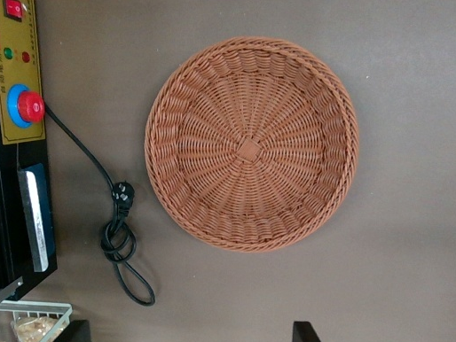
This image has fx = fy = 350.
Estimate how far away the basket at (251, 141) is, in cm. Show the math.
Physical size ≈ 28.8 cm
Edge pixels: (251, 37), (251, 251)
Apparent size = 251 - 37 = 214 px
Distance = focal length · physical size / apparent size = 350 · 28.8 / 214 = 47.1 cm
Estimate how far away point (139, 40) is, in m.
0.49
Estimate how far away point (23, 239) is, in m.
0.50
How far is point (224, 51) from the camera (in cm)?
43.8
